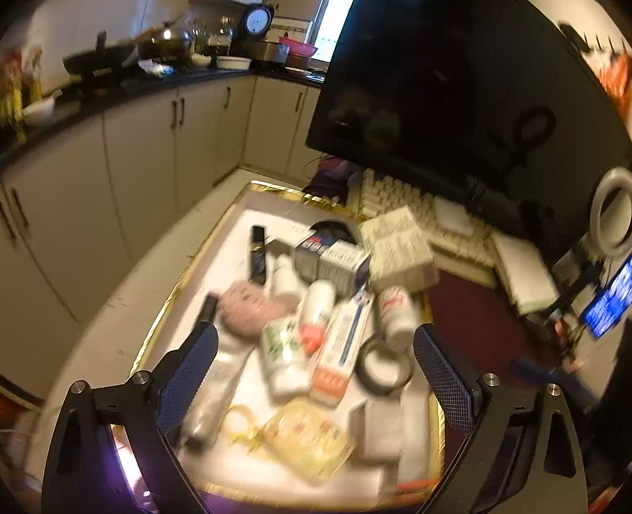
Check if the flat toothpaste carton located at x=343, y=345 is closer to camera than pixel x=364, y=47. yes
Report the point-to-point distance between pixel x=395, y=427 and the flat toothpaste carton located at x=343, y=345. 0.086m
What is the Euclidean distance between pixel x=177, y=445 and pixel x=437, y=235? 0.435m
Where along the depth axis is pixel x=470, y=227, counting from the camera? 0.436m
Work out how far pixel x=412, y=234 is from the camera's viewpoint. 0.260m
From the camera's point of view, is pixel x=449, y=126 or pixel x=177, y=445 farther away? pixel x=449, y=126
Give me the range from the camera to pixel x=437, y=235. 0.389m
